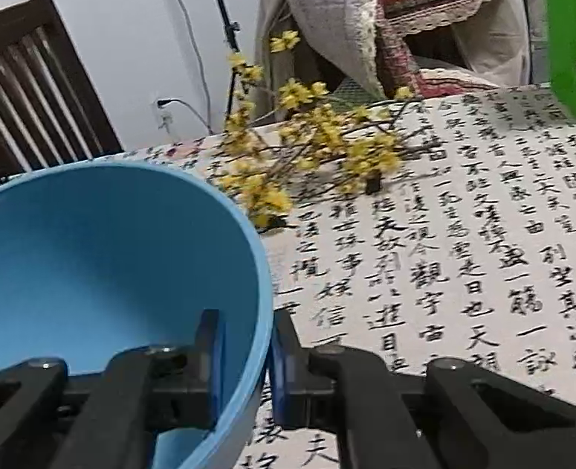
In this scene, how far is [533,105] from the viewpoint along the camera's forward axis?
0.59 m

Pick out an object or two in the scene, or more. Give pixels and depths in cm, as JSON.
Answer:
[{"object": "big bowl", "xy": [65, 251], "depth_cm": 20.5}, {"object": "bench", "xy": [502, 251], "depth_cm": 41.9}]

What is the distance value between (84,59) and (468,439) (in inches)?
55.59

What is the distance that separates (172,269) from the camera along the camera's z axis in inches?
7.61

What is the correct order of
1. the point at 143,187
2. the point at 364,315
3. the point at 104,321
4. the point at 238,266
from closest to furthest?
the point at 238,266
the point at 143,187
the point at 104,321
the point at 364,315

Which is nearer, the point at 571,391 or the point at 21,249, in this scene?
the point at 21,249

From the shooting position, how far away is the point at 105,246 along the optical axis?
20.3 cm

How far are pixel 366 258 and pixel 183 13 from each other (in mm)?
1701

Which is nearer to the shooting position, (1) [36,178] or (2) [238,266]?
(2) [238,266]

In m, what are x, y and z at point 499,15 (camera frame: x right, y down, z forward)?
(0.465, -0.462, 1.069)

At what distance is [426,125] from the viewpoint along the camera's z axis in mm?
609

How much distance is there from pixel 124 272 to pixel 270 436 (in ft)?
0.59

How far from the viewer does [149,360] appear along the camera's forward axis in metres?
0.10

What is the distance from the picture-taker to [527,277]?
38.9 centimetres

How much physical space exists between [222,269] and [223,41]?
1.73 metres

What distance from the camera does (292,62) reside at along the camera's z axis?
1234 mm

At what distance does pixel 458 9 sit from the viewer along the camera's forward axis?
99.4 cm

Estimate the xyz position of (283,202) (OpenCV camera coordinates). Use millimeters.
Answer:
(-4, -28, 496)
